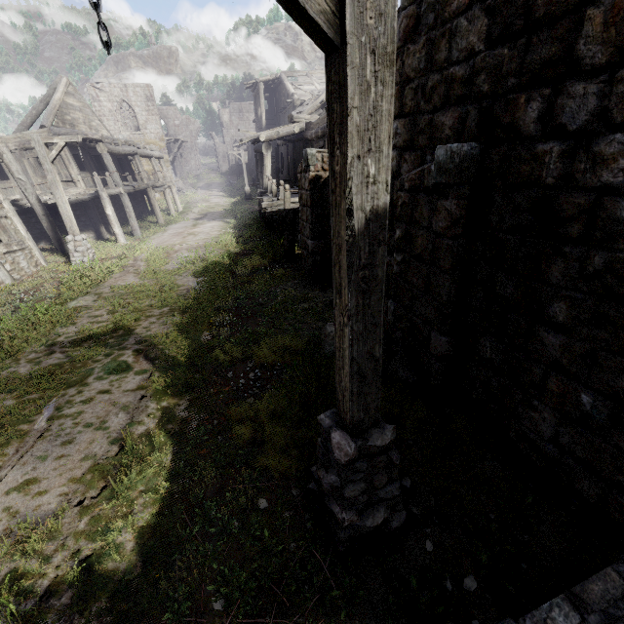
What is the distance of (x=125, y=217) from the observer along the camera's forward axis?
73.3 feet

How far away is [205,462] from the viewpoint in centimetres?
394

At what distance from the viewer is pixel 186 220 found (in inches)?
861

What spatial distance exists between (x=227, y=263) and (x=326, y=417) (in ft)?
31.2

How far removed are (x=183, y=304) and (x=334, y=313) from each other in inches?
262

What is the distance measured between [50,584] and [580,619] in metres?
4.13

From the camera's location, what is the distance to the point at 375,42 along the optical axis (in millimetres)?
1581

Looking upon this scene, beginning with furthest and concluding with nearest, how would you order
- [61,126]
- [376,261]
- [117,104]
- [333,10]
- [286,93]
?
[117,104], [286,93], [61,126], [376,261], [333,10]

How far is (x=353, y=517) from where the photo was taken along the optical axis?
2789mm

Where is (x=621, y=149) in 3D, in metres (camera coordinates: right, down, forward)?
(2.25, -1.18, 2.27)

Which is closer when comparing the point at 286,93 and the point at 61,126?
the point at 61,126

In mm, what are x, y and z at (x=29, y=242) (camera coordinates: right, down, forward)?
(-11457, -2830, 12664)

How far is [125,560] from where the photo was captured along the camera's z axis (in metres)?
2.92

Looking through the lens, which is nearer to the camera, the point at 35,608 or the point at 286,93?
the point at 35,608

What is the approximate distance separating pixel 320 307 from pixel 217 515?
16.7 feet

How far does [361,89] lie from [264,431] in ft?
13.0

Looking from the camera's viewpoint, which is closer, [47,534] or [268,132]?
[47,534]

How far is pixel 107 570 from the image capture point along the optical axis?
2.85 metres

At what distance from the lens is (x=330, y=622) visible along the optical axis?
251cm

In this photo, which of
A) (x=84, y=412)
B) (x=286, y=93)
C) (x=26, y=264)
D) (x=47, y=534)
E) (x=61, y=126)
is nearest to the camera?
(x=47, y=534)

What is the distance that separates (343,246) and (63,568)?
3762 mm

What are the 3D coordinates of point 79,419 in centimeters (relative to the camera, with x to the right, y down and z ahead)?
(-339, 157, 455)

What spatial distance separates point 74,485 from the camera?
11.8 ft
